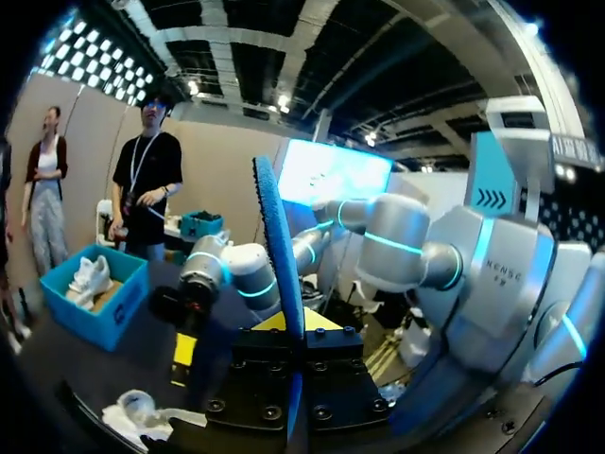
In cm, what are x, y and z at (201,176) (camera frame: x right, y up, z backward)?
(-118.8, 66.3, -213.3)

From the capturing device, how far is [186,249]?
165.9 cm

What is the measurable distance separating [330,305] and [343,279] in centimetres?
53.8

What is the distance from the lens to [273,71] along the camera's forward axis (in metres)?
3.840

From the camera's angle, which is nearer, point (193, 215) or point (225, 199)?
point (193, 215)

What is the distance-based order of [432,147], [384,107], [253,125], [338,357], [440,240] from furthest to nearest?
[253,125] > [432,147] > [384,107] > [440,240] > [338,357]

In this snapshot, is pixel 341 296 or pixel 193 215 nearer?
pixel 193 215

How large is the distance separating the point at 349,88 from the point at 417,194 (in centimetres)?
344.5

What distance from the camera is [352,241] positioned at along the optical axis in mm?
2308

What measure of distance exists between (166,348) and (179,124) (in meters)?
2.621

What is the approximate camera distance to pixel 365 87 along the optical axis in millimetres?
3729

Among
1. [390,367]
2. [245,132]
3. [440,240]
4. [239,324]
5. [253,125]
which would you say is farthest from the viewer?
[253,125]

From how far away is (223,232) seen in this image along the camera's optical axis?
2022 millimetres

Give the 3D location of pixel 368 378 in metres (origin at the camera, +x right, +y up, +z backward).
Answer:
(0.027, -0.058, -0.060)

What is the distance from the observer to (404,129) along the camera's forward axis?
4935mm

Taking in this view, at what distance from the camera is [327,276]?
231.3 cm

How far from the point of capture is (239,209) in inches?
88.51

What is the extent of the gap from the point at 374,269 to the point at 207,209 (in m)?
2.277

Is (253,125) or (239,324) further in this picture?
(253,125)

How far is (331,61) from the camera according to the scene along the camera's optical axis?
10.265ft

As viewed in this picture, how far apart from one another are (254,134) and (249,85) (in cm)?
414.9

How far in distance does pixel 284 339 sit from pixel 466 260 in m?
0.522

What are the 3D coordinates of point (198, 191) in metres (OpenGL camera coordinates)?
(-1.228, 0.484, -2.163)
